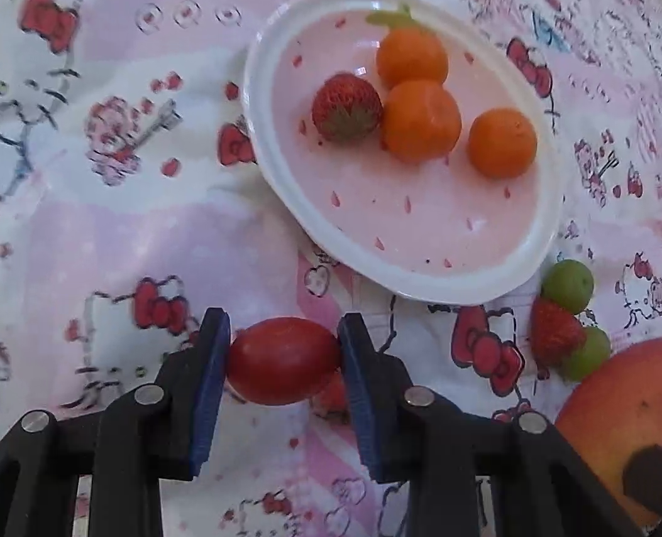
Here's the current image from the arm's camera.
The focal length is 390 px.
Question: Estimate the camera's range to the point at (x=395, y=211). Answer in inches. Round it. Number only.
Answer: 8

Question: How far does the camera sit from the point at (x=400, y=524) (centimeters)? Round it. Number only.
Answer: 15

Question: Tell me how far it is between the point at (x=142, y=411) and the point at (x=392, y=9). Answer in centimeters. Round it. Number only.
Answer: 25

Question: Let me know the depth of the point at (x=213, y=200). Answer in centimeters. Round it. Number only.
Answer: 15

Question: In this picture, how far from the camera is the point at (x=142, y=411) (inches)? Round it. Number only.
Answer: 3

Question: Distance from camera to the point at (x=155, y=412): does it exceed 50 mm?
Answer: yes

